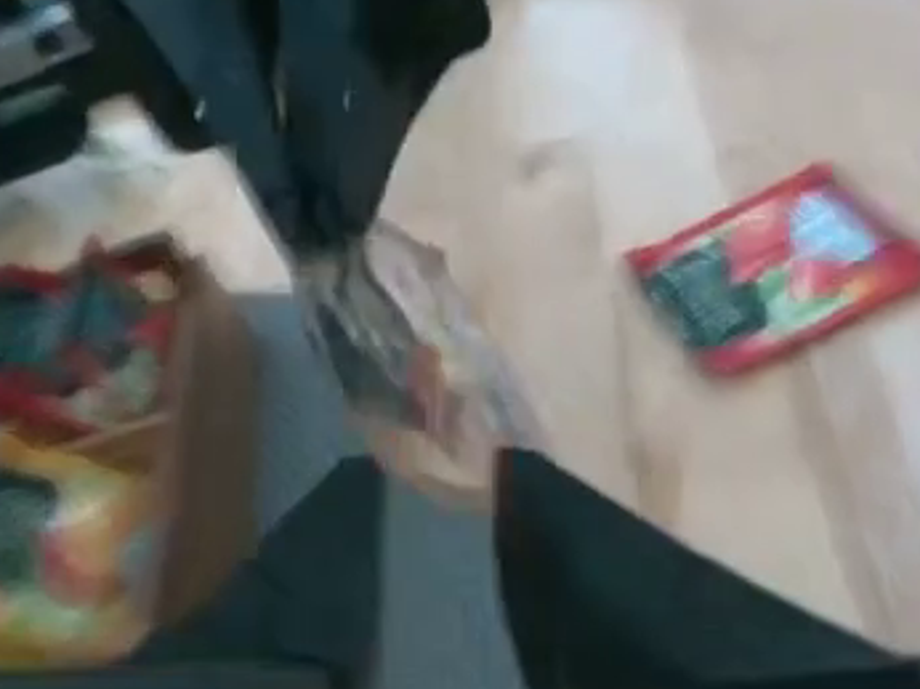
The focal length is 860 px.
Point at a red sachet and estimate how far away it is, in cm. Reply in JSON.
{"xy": [796, 262], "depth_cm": 27.4}
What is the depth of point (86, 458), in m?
0.286
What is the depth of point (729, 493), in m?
0.235
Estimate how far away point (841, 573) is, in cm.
21.0
